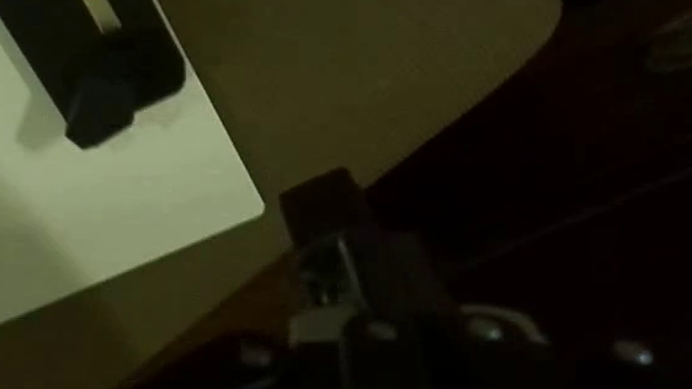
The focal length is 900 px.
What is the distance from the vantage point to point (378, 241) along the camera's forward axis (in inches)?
6.42

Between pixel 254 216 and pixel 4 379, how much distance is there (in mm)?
180

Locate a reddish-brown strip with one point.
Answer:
[237,308]

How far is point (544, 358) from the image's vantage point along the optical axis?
0.410ft

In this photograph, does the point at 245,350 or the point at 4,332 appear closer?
the point at 245,350

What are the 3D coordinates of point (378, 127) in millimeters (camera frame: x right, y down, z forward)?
(15, -34, 459)

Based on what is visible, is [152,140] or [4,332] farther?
[4,332]

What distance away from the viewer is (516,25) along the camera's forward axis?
45.2 cm

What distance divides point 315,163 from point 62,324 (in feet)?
0.546

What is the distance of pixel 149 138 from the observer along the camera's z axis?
0.423 metres

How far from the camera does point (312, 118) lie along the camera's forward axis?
0.445 metres

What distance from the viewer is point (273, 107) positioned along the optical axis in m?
0.435

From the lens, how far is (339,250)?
0.166m

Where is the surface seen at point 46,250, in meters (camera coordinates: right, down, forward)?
(-0.153, 0.029, 0.448)

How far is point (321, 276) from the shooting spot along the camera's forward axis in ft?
0.533

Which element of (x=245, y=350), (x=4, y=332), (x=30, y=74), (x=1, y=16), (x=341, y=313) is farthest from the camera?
(x=4, y=332)

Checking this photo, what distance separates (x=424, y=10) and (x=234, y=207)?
133 mm

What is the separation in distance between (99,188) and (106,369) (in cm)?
13.2
